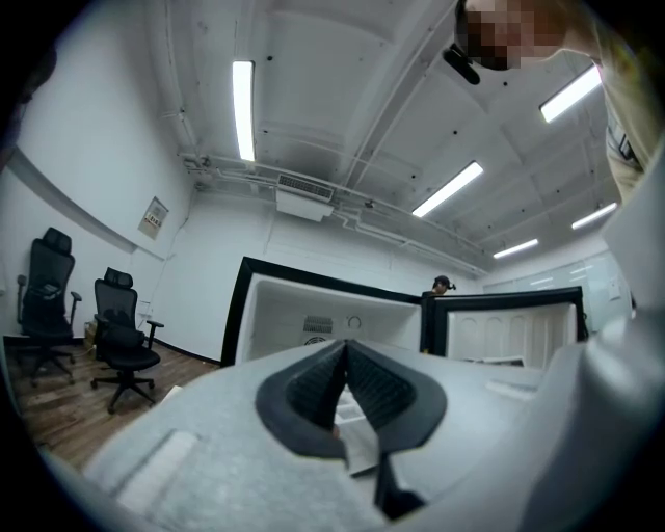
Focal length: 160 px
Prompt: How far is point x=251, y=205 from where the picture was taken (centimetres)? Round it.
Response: ~267 cm

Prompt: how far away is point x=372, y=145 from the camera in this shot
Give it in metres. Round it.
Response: ~1.90 m

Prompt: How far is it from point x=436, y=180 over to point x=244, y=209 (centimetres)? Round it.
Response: ~357 cm

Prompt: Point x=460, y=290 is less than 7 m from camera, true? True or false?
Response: True

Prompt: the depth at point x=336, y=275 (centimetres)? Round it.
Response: ~280 cm

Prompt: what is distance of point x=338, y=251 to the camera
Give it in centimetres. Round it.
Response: ~293 cm

